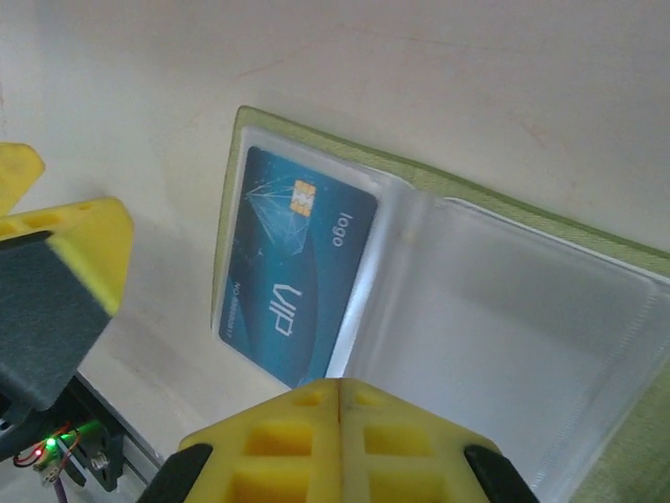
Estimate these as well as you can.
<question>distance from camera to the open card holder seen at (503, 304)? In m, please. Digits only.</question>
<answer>0.119</answer>
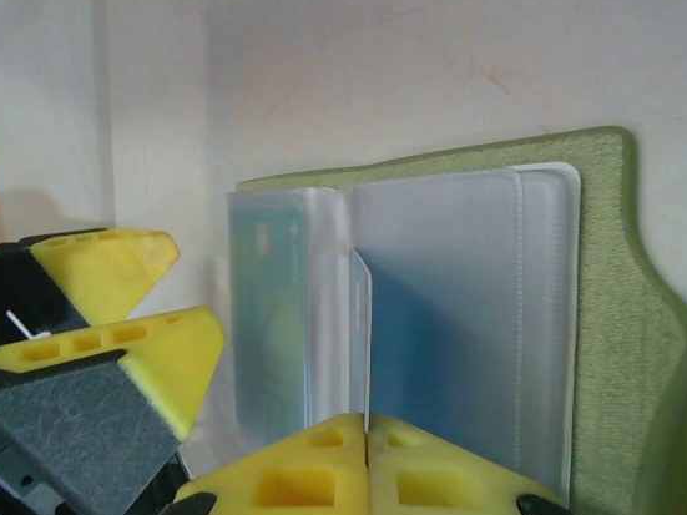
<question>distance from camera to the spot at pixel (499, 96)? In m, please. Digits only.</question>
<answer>0.098</answer>
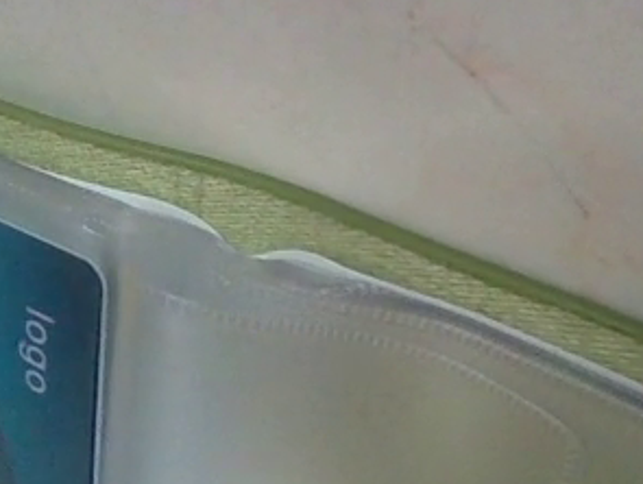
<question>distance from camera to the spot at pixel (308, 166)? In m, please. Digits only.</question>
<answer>0.094</answer>
